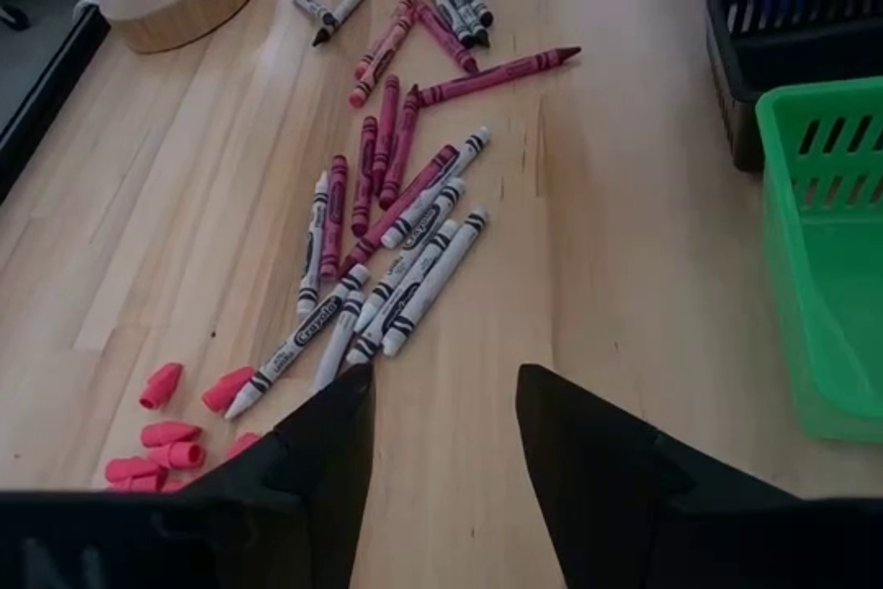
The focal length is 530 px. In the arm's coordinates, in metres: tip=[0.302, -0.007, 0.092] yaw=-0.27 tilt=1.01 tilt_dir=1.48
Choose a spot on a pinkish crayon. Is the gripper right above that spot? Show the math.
Pinkish crayon: pixel (363, 179)
Where the gripper would land: (505, 511)
Offset right in the picture ~ -0.054 m
Offset up in the picture ~ 0.169 m
Picture right, in the arm's axes = (cos(yaw), sin(yaw)) = (cos(-0.27), sin(-0.27)) = (0.964, -0.267)
Picture up, in the arm's axes = (-sin(yaw), cos(yaw)) = (0.267, 0.964)
Move = offset right * picture right + offset up * picture up = -0.054 * (0.964, -0.267) + 0.169 * (0.267, 0.964) = (-0.007, 0.177) m
Goal = tip + move = (0.302, -0.007) + (-0.007, 0.177) = (0.295, 0.170) m
Distance to move = sqrt((-0.007)**2 + 0.177**2) = 0.177 m
Lined up (within 0.02 m)? 0.177 >= 0.02, so no
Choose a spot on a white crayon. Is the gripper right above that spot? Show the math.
White crayon: pixel (419, 303)
Where the gripper would land: (505, 511)
Offset right in the picture ~ -0.027 m
Offset up in the picture ~ 0.086 m
Picture right, in the arm's axes = (cos(yaw), sin(yaw)) = (cos(-0.27), sin(-0.27)) = (0.964, -0.267)
Picture up, in the arm's axes = (-sin(yaw), cos(yaw)) = (0.267, 0.964)
Move = offset right * picture right + offset up * picture up = -0.027 * (0.964, -0.267) + 0.086 * (0.267, 0.964) = (-0.003, 0.090) m
Goal = tip + move = (0.302, -0.007) + (-0.003, 0.090) = (0.299, 0.083) m
Distance to move = sqrt((-0.003)**2 + 0.090**2) = 0.090 m
Lined up (within 0.02 m)? 0.090 >= 0.02, so no
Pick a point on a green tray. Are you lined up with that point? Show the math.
Green tray: pixel (841, 130)
Where the gripper would land: (505, 511)
Offset right in the picture ~ 0.131 m
Offset up in the picture ~ 0.103 m
Picture right, in the arm's axes = (cos(yaw), sin(yaw)) = (cos(-0.27), sin(-0.27)) = (0.964, -0.267)
Picture up, in the arm's axes = (-sin(yaw), cos(yaw)) = (0.267, 0.964)
Move = offset right * picture right + offset up * picture up = 0.131 * (0.964, -0.267) + 0.103 * (0.267, 0.964) = (0.154, 0.064) m
Goal = tip + move = (0.302, -0.007) + (0.154, 0.064) = (0.456, 0.057) m
Distance to move = sqrt(0.154**2 + 0.064**2) = 0.167 m
Lined up (within 0.02 m)? 0.167 >= 0.02, so no
